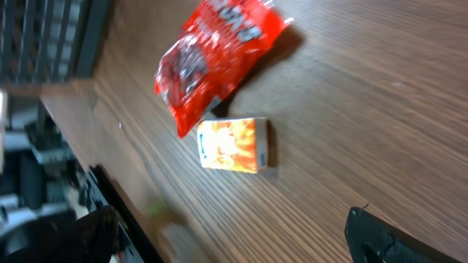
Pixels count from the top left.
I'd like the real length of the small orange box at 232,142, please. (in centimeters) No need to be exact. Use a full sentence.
In real life, the small orange box at 232,142 is about 7 centimetres long.
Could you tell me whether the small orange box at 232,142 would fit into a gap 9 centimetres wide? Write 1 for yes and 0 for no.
1
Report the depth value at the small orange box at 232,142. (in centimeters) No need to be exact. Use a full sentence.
The distance between the lens and the small orange box at 232,142 is 23 centimetres.
